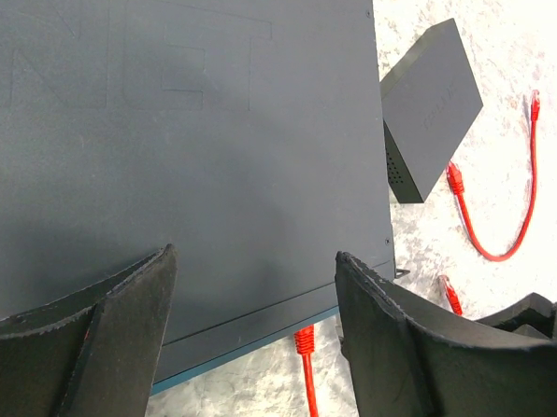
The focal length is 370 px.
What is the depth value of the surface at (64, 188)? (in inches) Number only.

5.4

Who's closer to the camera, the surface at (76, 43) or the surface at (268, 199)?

surface at (76, 43)

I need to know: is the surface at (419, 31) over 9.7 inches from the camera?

yes

